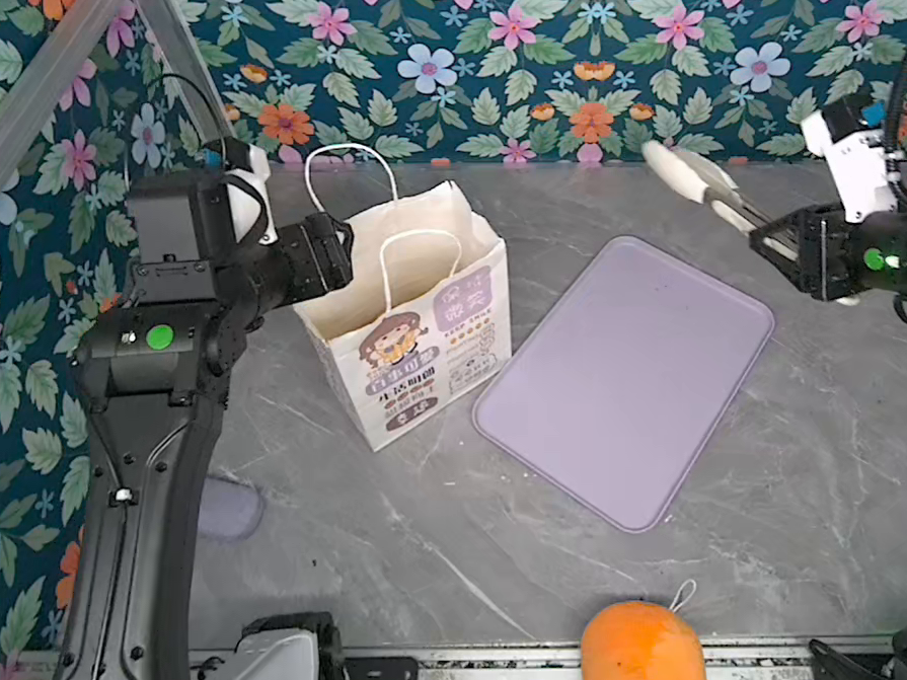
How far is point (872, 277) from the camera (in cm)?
53.0
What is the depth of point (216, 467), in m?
0.917
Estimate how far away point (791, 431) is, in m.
0.946
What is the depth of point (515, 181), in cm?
121.7
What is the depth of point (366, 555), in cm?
85.8
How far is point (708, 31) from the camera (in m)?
1.078
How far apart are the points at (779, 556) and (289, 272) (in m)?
0.632
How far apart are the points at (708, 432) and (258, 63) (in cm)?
83.4
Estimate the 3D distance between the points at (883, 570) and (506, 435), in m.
0.462
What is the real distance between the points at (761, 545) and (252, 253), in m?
0.651
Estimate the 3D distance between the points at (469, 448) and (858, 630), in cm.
48.2
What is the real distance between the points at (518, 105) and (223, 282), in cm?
70.6
